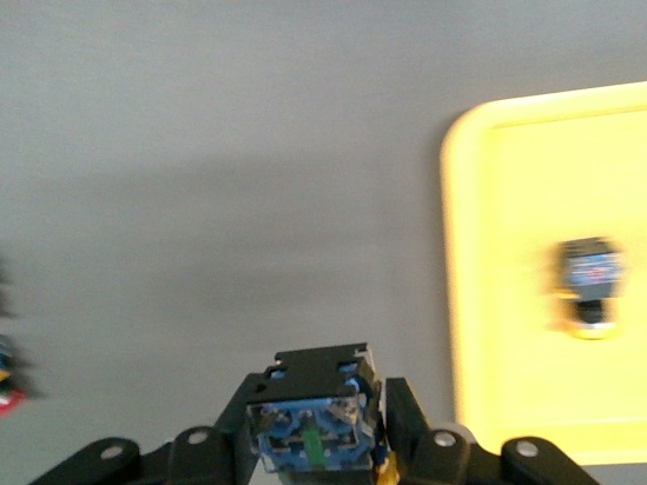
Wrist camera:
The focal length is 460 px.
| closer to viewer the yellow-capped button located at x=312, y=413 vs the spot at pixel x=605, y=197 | the yellow-capped button located at x=312, y=413 |
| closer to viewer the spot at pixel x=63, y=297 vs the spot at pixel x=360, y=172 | the spot at pixel x=360, y=172 |
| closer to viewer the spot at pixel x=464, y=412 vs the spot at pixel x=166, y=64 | the spot at pixel x=166, y=64 |
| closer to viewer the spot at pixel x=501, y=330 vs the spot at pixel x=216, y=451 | the spot at pixel x=216, y=451 |
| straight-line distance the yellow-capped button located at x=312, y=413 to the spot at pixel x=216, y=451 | 25 mm |
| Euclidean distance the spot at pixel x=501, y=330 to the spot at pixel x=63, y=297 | 398 mm |
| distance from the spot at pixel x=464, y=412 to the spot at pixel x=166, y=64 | 374 mm |
